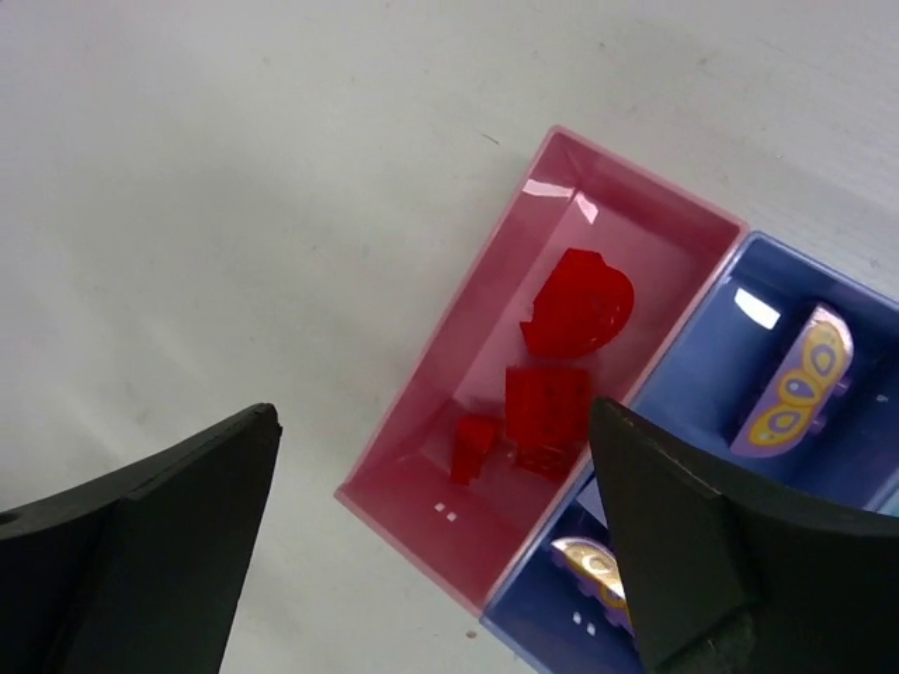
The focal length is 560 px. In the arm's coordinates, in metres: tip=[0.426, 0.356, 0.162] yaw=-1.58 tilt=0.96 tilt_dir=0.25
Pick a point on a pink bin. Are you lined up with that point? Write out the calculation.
Pink bin: pixel (422, 485)
Where the gripper would land if lowered vertically: (526, 390)
Gap right in the image: about -0.049 m
Gap up in the image: about -0.043 m
Image right, in the arm's axes = (cos(yaw), sin(yaw)) = (cos(-1.58), sin(-1.58)) = (-0.009, -1.000)
Image up, in the arm's axes = (-sin(yaw), cos(yaw)) = (1.000, -0.009)
Move = gap right * image right + gap up * image up = -0.049 * (-0.009, -1.000) + (-0.043) * (1.000, -0.009) = (-0.043, 0.049) m
New position = tip + move = (0.426, 0.356) + (-0.043, 0.049) = (0.383, 0.405) m
Length of the move = sqrt((-0.043)^2 + 0.049^2) = 0.065 m
Lined up (within 0.02 m)? 0.065 >= 0.02, so no
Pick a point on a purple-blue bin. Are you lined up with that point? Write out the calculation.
Purple-blue bin: pixel (717, 365)
Where the gripper would land if lowered vertically: (526, 390)
Gap right in the image: about 0.080 m
Gap up in the image: about 0.011 m
Image right, in the arm's axes = (cos(yaw), sin(yaw)) = (cos(-1.58), sin(-1.58)) = (-0.009, -1.000)
Image up, in the arm's axes = (-sin(yaw), cos(yaw)) = (1.000, -0.009)
Move = gap right * image right + gap up * image up = 0.080 * (-0.009, -1.000) + 0.011 * (1.000, -0.009) = (0.010, -0.080) m
New position = tip + move = (0.426, 0.356) + (0.010, -0.080) = (0.436, 0.276) m
Length of the move = sqrt(0.010^2 + (-0.080)^2) = 0.081 m
Lined up (within 0.02 m)? 0.081 >= 0.02, so no
